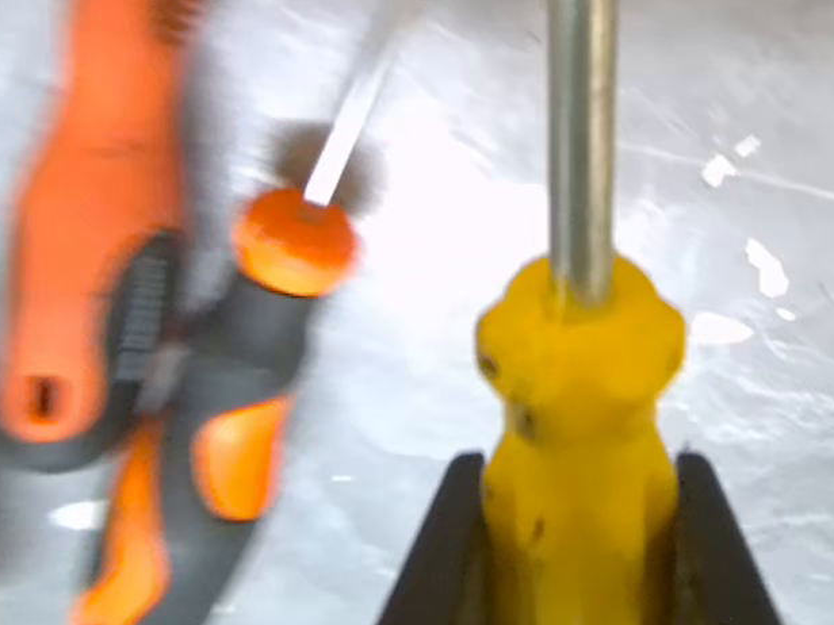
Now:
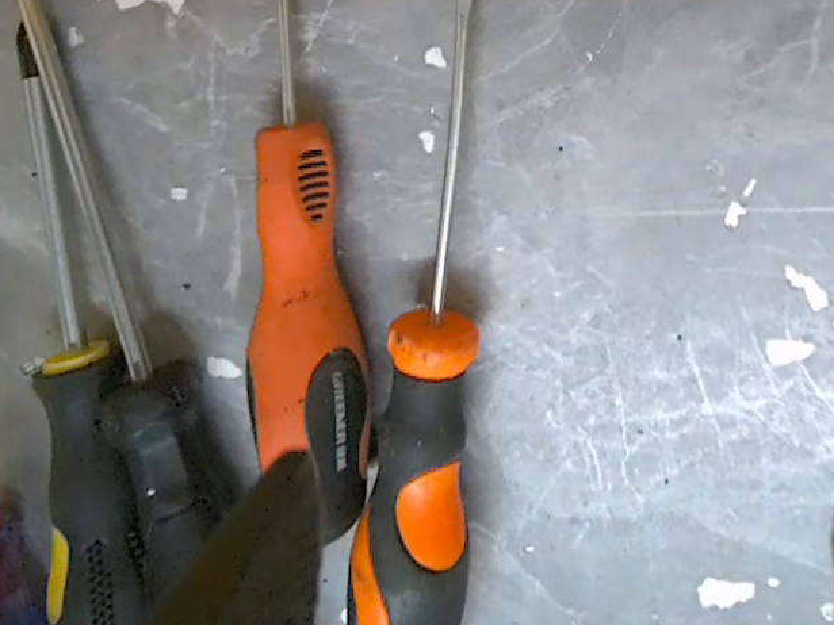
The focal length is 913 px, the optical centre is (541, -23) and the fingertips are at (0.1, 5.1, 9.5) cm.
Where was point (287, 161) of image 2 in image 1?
out of view
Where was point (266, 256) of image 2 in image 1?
[75, 74]
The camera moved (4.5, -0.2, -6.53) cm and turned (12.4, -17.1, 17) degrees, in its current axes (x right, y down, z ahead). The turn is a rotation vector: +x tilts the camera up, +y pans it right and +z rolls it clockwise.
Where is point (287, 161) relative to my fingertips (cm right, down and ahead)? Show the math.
In image 1: out of view, so can't triangulate
Depth by eye ≈ 20.3 cm
Right of the camera ≈ -5.7 cm
Down from the camera ≈ 3.8 cm
Offset = (right, down, depth) − fingertips = (-5.7, 3.8, 20.3) − (0.1, 5.1, 9.5) = (-5.8, -1.3, 10.8) cm
Between the fingers? no
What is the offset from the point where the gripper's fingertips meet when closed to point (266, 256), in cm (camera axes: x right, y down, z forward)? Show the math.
In image 1: (75, 74)
Lens distortion: small
Corrected for the turn = (75, 74) rotated by (-12.4, 17.1, -17) degrees = (435, 352)
Shift in x = 435 − 266 = 169 px
Pixels from centre = 435 − 541 = -106 px
Depth = (focal length × move right − pixels from centre × move ahead) / shift = (913 × 4.5 − (-106) × (-6.53)) / 169 = (4108.5 − 692.18) / 169 = 3416.32 / 169 = 20.2 cm
Right of the camera ≈ -6.1 cm
Down from the camera ≈ 5.8 cm
Offset = (right, down, depth) − fingertips = (-6.1, 5.8, 20.2) − (0.1, 5.1, 9.5) = (-6.2, 0.7, 10.7) cm
Between the fingers? no
